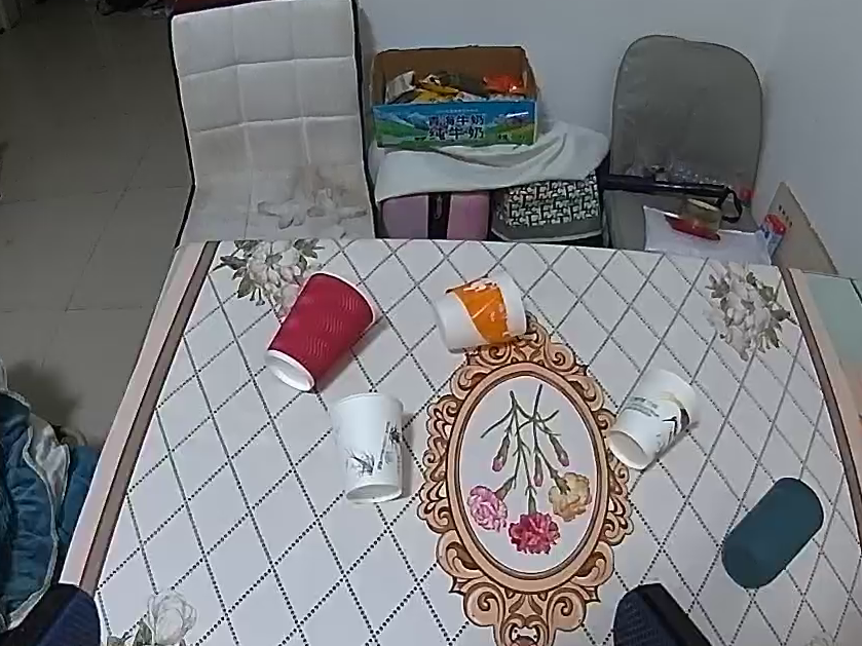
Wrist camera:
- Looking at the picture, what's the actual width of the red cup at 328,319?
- Around 78 millimeters.
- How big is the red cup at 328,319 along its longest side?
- Around 132 millimeters.
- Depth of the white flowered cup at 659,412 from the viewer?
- Around 572 millimeters.
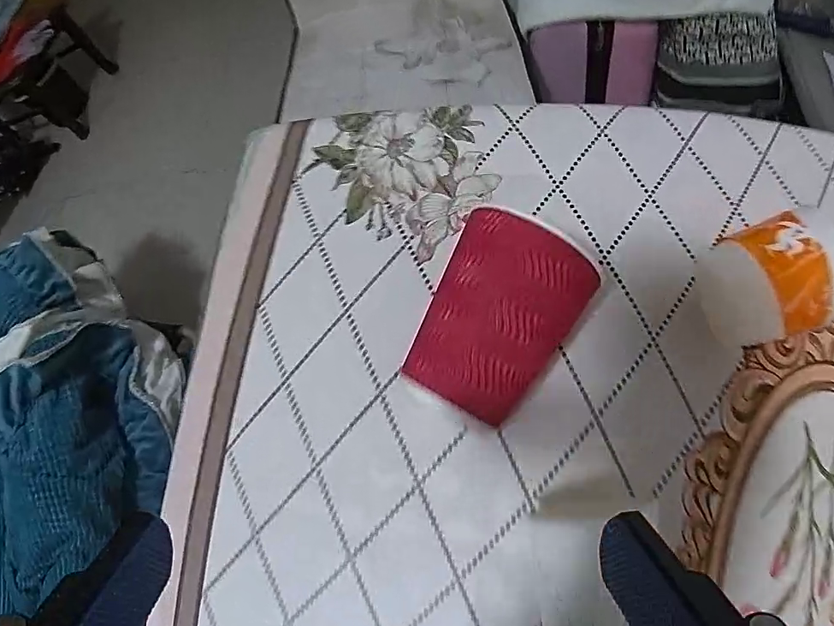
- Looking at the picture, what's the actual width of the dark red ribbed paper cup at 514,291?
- Around 71 millimeters.
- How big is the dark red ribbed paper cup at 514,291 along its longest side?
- Around 104 millimeters.
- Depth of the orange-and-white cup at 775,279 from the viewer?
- Around 222 millimeters.
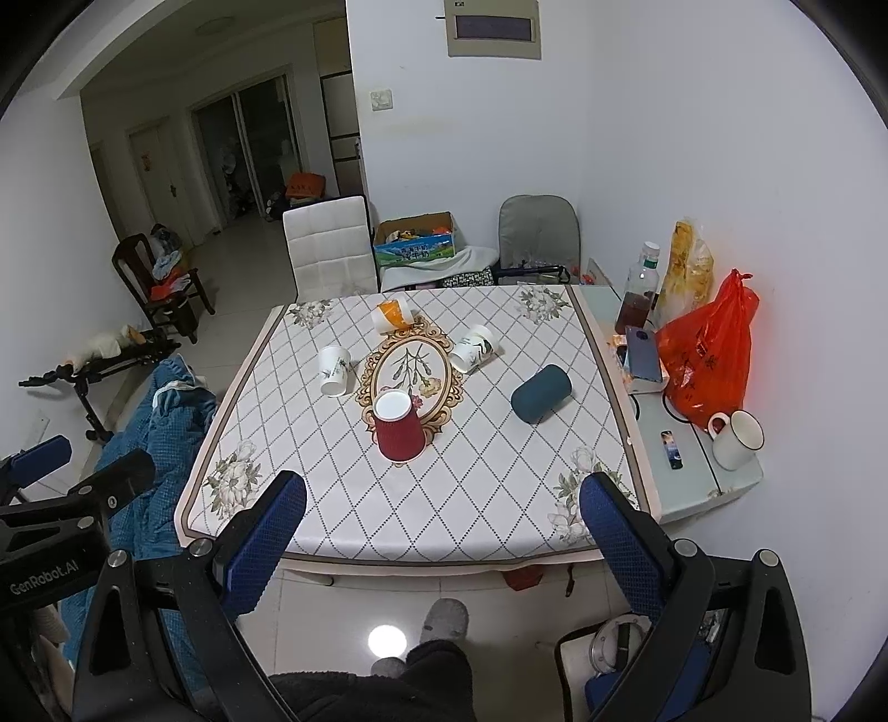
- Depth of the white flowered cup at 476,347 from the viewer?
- Around 714 millimeters.
